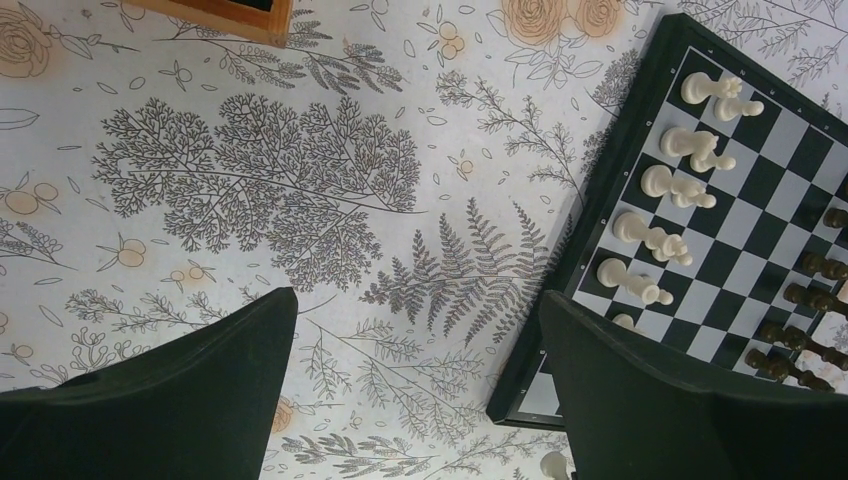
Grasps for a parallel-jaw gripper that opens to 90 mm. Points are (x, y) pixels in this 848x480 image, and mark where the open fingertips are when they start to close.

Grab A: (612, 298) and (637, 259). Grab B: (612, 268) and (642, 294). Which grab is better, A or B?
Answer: A

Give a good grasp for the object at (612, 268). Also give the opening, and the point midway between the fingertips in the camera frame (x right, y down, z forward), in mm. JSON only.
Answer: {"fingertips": [[611, 303], [643, 259]], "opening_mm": 36, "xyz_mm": [133, 24, 282]}

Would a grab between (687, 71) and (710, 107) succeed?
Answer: Yes

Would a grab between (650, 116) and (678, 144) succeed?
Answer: No

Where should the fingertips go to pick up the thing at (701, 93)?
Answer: [[679, 104], [721, 71]]

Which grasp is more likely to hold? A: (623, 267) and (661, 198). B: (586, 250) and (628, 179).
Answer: A

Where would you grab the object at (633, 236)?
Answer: [[611, 253], [670, 213]]

